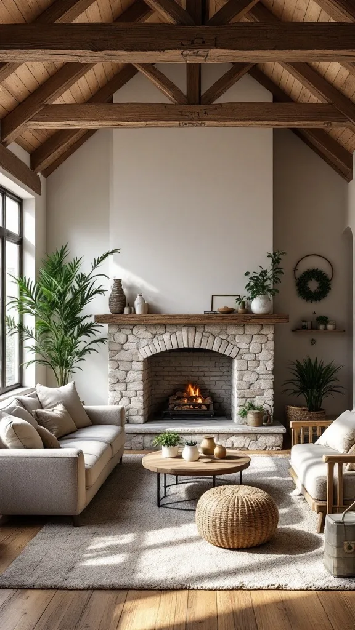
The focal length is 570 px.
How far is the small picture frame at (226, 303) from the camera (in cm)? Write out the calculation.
Edges: (211, 296), (238, 296)
True size ~ 35.1 cm
Apparent size = 238 - 211 = 27 px
Depth = focal length * true size / apparent size = 570 * 35.1 / 27 = 741.0 cm
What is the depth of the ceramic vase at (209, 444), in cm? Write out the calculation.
Edges: (208, 436), (208, 455)
True size ~ 17.4 cm
Apparent size = 455 - 436 = 19 px
Depth = focal length * true size / apparent size = 570 * 17.4 / 19 = 522.0 cm
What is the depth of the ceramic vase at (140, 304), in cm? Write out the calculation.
Edges: (139, 293), (139, 314)
True size ~ 25.9 cm
Apparent size = 314 - 293 = 21 px
Depth = focal length * true size / apparent size = 570 * 25.9 / 21 = 703.0 cm
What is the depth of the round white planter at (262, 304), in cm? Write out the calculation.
Edges: (250, 304), (272, 304)
True size ~ 26.3 cm
Apparent size = 272 - 250 = 22 px
Depth = focal length * true size / apparent size = 570 * 26.3 / 22 = 681.4 cm
